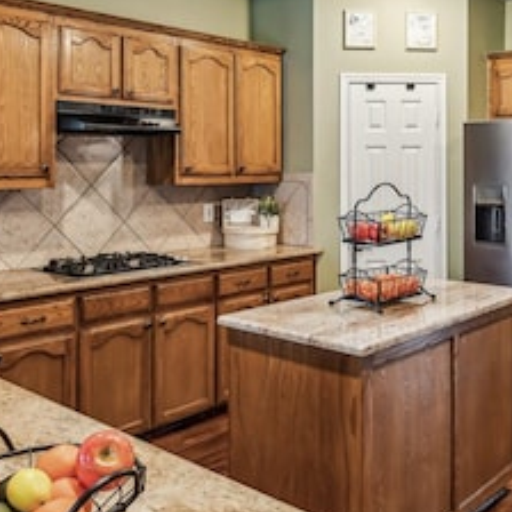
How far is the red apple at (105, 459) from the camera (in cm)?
93.0
